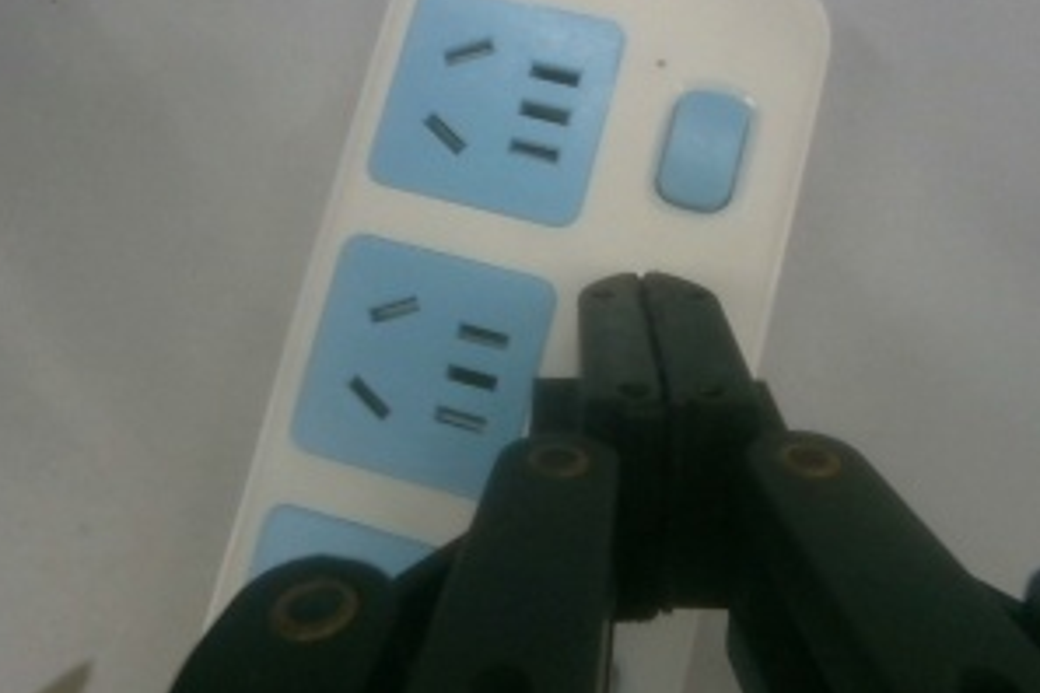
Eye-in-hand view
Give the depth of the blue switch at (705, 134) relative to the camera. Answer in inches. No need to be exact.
Approximately 4 inches.

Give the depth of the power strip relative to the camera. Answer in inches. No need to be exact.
Approximately 4 inches.

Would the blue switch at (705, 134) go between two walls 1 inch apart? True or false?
True.

